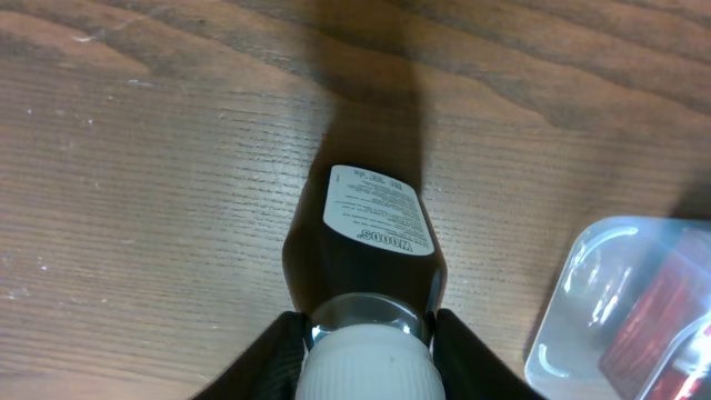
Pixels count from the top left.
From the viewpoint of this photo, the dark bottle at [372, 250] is 3.9 inches away.
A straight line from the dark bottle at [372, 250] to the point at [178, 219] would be 4.5 inches long.
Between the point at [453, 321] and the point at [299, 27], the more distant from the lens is the point at [299, 27].
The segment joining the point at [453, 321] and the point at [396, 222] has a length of 1.5 inches.
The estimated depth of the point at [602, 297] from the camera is 7.4 inches.
